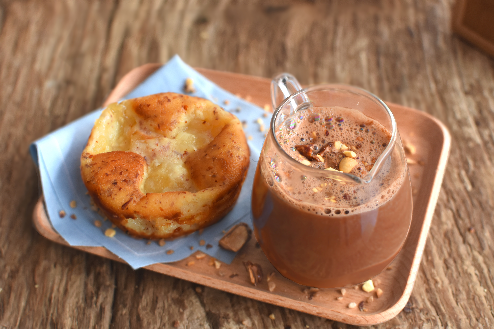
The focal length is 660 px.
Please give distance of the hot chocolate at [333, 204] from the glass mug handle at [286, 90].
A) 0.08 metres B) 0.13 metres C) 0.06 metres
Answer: A
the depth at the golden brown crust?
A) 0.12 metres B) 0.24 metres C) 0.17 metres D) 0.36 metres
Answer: D
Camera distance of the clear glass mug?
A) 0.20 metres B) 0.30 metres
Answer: B
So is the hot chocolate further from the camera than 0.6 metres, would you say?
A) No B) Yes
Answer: A
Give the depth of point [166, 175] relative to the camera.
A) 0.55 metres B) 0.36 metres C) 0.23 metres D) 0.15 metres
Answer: B
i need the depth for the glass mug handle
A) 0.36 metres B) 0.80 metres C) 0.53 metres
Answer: A
